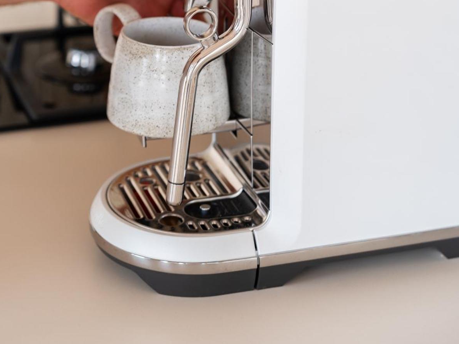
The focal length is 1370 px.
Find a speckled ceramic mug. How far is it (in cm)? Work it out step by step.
Position in the image: (155, 73)
Edges: (98, 14), (209, 131)
Size in pixels = √((209 − 98)² + (131 − 14)²) = 161 px
True size ≈ 12.2 cm
Depth = focal length × true size ÷ size in pixels = 1370 × 12.2 ÷ 161 = 103.8 cm
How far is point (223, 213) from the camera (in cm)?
104.7
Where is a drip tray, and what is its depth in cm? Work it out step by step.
Position in the image: (203, 192)
Edges: (109, 203), (268, 183)
Size in pixels = √((268 − 109)² + (203 − 183)²) = 160 px
True size ≈ 12.6 cm
Depth = focal length × true size ÷ size in pixels = 1370 × 12.6 ÷ 160 = 107.9 cm
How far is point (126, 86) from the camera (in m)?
1.039
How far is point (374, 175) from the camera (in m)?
1.023
